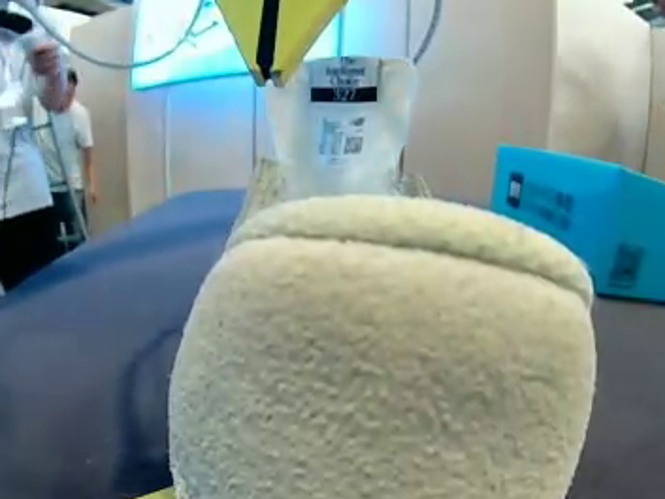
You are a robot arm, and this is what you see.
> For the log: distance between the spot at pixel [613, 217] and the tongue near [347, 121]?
31.7 cm
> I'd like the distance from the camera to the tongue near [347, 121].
18.5 cm
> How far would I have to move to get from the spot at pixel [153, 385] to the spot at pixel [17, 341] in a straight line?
15.6 cm
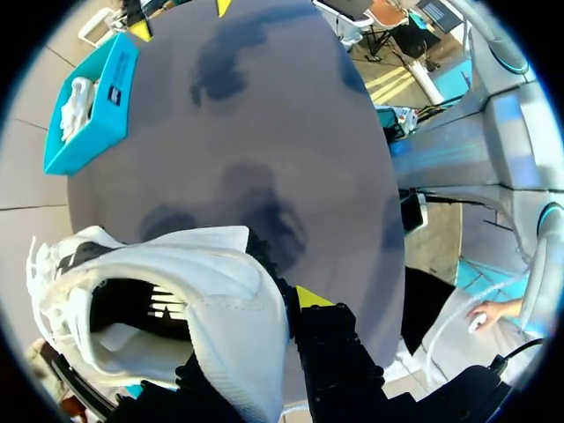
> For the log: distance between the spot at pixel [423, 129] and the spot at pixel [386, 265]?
58.7 cm
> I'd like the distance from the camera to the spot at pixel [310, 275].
39.6 cm
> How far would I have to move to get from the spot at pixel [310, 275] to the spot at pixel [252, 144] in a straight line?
30.9 cm
